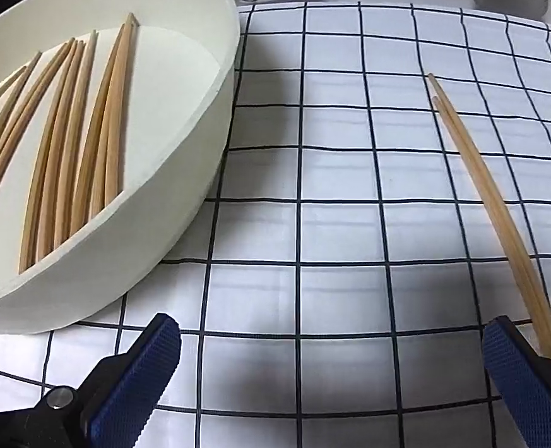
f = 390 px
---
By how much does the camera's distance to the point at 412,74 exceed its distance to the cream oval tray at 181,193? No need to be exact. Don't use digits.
Ten centimetres
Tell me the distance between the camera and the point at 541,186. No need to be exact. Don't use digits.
Twenty-one centimetres
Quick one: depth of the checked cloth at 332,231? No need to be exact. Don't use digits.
Twenty-one centimetres
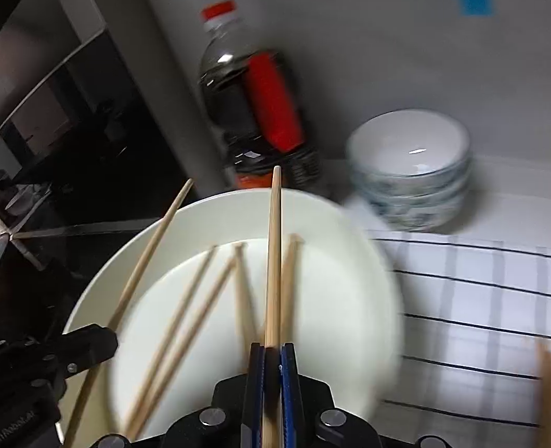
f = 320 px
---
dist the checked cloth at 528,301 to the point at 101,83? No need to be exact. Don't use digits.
Forty-nine centimetres
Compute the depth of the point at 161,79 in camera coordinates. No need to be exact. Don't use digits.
Thirty-four centimetres
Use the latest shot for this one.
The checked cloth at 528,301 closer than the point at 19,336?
Yes
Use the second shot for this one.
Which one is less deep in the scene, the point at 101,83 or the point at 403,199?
The point at 403,199
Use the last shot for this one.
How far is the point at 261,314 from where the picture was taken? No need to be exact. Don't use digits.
Twenty-six centimetres
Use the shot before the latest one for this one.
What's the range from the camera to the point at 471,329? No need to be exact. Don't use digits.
Seventeen centimetres
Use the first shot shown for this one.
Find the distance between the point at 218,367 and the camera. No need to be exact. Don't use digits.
Seventeen centimetres
